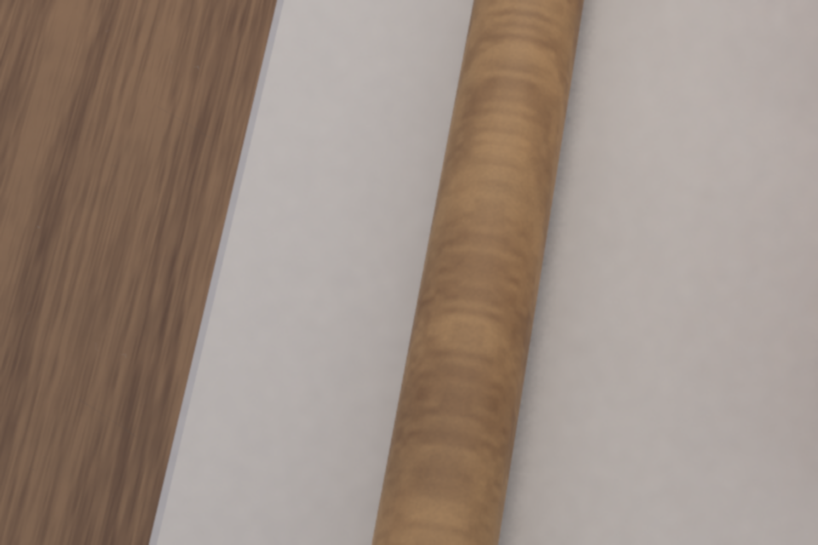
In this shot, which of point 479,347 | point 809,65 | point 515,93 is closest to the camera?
point 479,347

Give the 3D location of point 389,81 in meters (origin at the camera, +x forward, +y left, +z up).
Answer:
(0.481, 0.004, 0.044)

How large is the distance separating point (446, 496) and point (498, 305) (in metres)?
0.044

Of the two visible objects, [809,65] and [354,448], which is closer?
[354,448]

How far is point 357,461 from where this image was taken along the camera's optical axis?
1.433 feet

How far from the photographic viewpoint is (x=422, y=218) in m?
0.464

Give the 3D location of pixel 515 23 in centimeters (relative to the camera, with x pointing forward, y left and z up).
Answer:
(45.7, -2.4, 5.5)

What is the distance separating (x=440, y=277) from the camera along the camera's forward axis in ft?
1.414

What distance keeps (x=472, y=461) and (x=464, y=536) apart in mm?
16

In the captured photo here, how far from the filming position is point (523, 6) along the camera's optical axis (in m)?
0.459

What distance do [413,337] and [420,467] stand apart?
3.2 centimetres

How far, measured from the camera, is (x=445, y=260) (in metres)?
0.433

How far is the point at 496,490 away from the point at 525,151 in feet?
0.250

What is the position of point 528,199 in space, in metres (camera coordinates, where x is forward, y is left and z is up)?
(0.439, -0.025, 0.015)

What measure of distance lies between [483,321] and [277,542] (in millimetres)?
63

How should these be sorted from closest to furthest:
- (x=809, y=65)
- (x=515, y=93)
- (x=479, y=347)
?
(x=479, y=347), (x=515, y=93), (x=809, y=65)

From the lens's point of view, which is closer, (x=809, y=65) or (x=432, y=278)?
(x=432, y=278)

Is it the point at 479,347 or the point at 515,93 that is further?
the point at 515,93

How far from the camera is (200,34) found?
1.545 meters

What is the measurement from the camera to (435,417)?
0.414m

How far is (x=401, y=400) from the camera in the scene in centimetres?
42.4

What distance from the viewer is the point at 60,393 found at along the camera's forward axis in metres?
1.410

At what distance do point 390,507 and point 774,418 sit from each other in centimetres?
8.8
